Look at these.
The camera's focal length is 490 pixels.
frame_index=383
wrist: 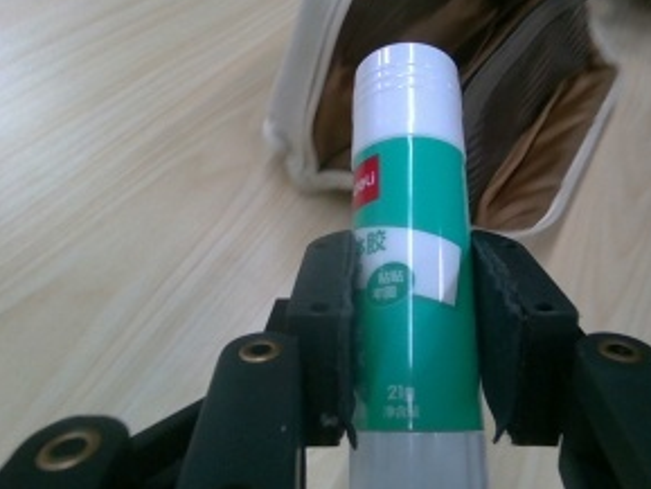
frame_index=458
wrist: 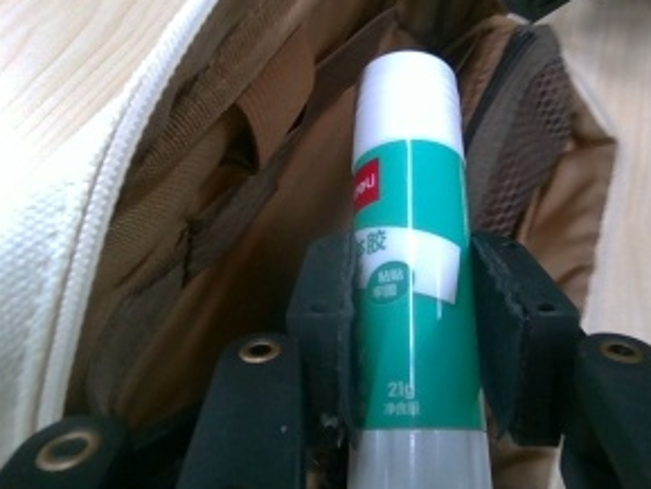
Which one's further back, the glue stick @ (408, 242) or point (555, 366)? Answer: the glue stick @ (408, 242)
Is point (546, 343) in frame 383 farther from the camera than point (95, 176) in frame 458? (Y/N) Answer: N
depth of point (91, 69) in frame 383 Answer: 25.4 centimetres
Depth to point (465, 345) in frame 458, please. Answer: 8.9 centimetres
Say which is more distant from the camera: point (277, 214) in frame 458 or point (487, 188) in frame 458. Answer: point (277, 214) in frame 458
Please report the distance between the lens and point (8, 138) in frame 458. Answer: 21.3 centimetres
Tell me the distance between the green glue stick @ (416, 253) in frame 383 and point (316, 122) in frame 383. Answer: 9.9 centimetres
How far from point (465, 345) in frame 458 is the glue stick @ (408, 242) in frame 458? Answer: 2.2 centimetres
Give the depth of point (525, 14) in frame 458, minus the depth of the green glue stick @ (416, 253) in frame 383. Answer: 14.1 centimetres
